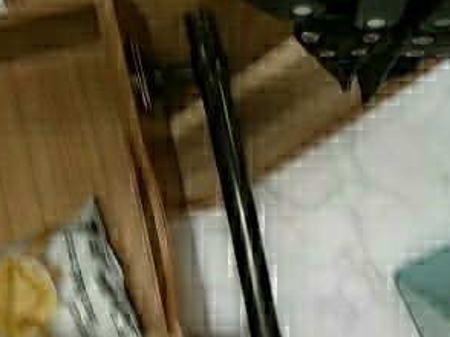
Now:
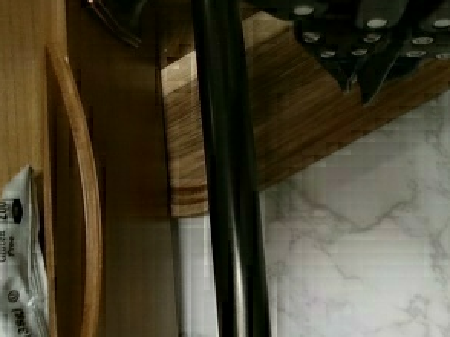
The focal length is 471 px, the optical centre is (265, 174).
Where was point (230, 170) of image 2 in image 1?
[238, 192]
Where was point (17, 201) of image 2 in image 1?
[92, 219]
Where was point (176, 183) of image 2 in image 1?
[189, 196]
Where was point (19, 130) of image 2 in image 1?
[74, 170]
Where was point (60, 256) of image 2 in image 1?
[153, 252]
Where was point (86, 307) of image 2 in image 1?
[167, 278]
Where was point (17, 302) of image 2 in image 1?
[107, 283]
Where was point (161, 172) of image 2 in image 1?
[180, 189]
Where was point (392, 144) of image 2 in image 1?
[324, 156]
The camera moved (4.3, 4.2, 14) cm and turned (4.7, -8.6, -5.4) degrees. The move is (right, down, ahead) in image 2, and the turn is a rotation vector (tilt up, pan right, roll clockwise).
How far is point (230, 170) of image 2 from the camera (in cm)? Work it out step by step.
Same point in image 1: (238, 192)
Lens distortion: small
Without the rotation = (238, 192) rotated by (-4.7, 8.6, 5.4) degrees = (305, 232)
Shift in x = 305 - 230 = 75 px
Pixels from centre = 305 - 265 = 40 px
Depth = (focal length * move right - pixels from centre * move ahead) / shift = (471 * 4.3 - 40 * 14) / 75 = (2025.3 - 560) / 75 = 1465.3 / 75 = 19.5 cm
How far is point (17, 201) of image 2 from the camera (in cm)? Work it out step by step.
Same point in image 1: (92, 219)
Lens distortion: small
Without the rotation = (92, 219) rotated by (-4.7, 8.6, 5.4) degrees = (162, 243)
Shift in x = 162 - 17 = 145 px
Pixels from centre = 162 - 265 = -103 px
Depth = (focal length * move right - pixels from centre * move ahead) / shift = (471 * 4.3 - (-103) * 14) / 145 = (2025.3 - (-1442)) / 145 = 3467.3 / 145 = 23.9 cm
